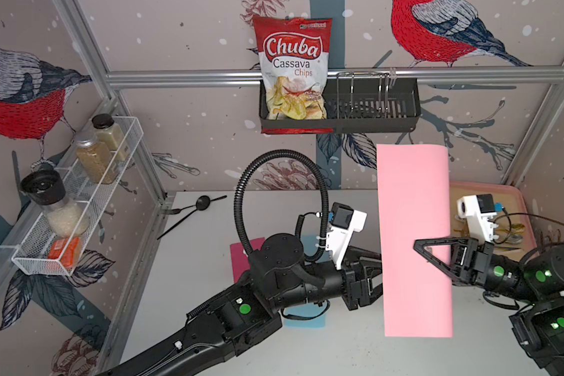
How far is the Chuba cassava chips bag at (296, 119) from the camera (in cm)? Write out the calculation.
Actual span ≈ 15.0 cm
Endpoints: (266, 119), (327, 119)
Span in the image = 327 - 266 = 61 px
Focal length ≈ 360 px
Distance from the camera = focal length · actual span / span in the image = 360 · 15.0 / 61 = 88.5 cm
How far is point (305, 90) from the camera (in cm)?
86.5
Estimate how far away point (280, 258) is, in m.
0.464
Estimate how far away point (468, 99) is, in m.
1.053
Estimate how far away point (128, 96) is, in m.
1.008
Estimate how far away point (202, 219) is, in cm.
117.5
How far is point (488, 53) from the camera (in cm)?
94.2
